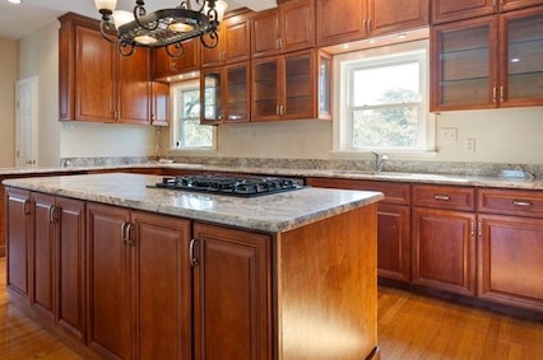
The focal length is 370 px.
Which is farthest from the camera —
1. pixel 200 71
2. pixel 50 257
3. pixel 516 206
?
pixel 200 71

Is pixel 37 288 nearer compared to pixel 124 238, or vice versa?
pixel 124 238

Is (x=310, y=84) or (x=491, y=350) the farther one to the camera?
(x=310, y=84)

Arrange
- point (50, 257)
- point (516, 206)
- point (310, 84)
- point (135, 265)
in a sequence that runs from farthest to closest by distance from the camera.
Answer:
point (310, 84) > point (516, 206) > point (50, 257) > point (135, 265)

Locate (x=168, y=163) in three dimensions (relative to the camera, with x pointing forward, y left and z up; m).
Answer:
(5.29, 1.50, 0.25)

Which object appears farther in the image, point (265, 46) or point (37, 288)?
point (265, 46)

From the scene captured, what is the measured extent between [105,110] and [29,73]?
146 cm

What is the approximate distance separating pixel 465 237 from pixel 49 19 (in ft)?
16.8

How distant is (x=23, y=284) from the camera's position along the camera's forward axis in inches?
96.7

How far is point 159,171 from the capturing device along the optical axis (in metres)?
4.87

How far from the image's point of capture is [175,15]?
1.91m

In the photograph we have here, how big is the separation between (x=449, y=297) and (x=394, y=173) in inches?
41.0

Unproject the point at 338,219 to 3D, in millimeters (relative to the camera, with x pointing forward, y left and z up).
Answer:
(1594, -275, -160)

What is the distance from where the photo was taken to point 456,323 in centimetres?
256

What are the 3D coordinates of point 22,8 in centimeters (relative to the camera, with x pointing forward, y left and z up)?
(395, 288, 199)

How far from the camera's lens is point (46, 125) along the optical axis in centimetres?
474

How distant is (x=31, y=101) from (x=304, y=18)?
3.98 metres

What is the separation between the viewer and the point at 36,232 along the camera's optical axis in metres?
2.27

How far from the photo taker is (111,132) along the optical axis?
513 cm

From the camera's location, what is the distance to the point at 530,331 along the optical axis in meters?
2.49

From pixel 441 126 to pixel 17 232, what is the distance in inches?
135

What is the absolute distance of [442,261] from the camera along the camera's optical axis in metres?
2.83

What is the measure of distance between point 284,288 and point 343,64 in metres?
3.09
